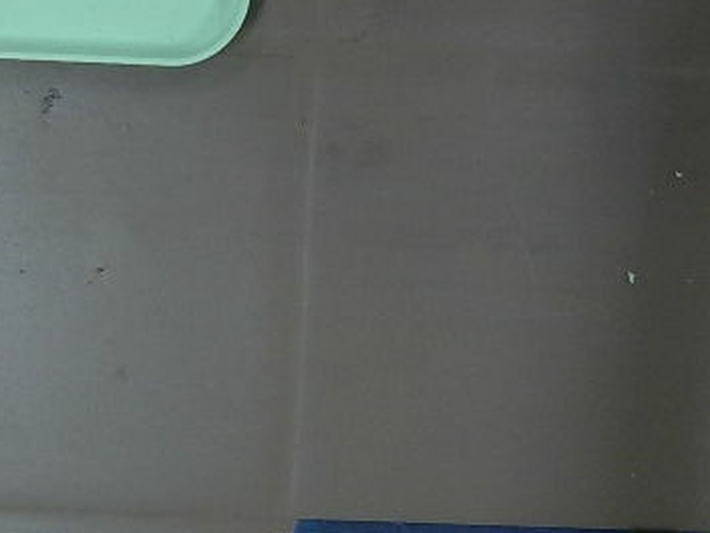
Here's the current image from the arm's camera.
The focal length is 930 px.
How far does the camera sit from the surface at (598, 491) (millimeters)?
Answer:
around 486 millimeters
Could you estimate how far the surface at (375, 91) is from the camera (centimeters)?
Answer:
around 42.7 centimeters
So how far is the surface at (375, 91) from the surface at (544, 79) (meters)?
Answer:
around 0.078 meters
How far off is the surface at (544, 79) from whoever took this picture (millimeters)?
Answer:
around 434 millimeters
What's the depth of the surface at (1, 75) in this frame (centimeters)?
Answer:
around 40.9 centimeters
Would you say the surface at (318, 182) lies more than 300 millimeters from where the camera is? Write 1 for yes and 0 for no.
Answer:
1
